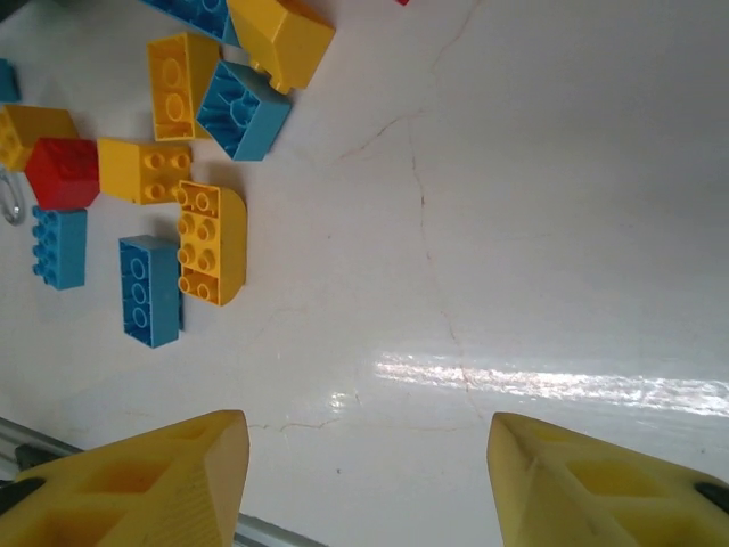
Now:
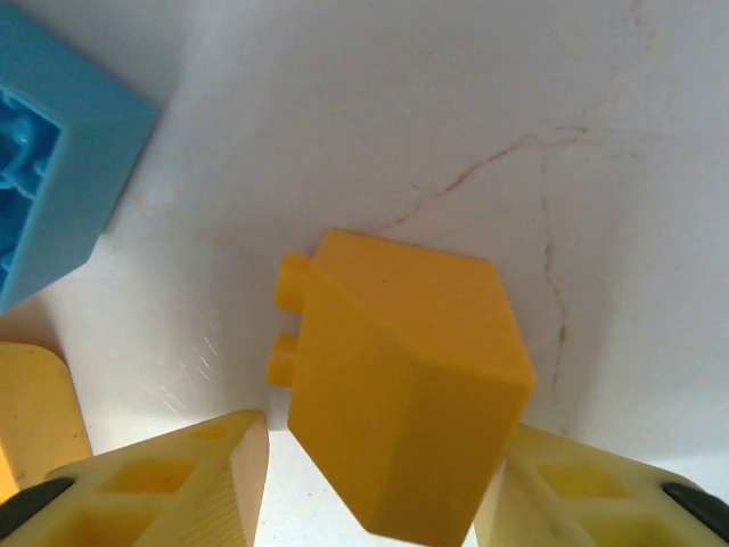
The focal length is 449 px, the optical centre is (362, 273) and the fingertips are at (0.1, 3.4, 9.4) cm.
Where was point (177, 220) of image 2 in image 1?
[297, 151]
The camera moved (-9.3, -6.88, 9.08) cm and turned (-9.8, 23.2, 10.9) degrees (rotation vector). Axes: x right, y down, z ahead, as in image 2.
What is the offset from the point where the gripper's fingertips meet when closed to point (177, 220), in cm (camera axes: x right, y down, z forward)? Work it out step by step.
Match in image 1: (297, 151)
Lens distortion: small
Corrected for the turn = (297, 151) rotated by (9.8, -23.2, -10.9) degrees = (37, 71)
Parallax in y = 71 - 220 = -149 px
Pixels from centre = 71 - 273 = -202 px
Depth = (focal length * move down - pixels from centre * move ahead) / parallax = (449 * (-6.88) - (-202) * 9.08) / (-149) = (-3089.12 - (-1834.16)) / (-149) = -1254.96 / (-149) = 8.4 cm
Right of the camera = (x - centre x) * depth / focal length = (177 - 362) * 8.4 / 449 = -3.5 cm
Down from the camera = (y - centre y) * depth / focal length = (220 - 273) * 8.4 / 449 = -1.0 cm
Offset = (right, down, depth) - fingertips = (-3.5, -1.0, 8.4) - (0.1, 3.4, 9.4) = (-3.6, -4.4, -1.0) cm
Would closing now pinch that exact spot? no
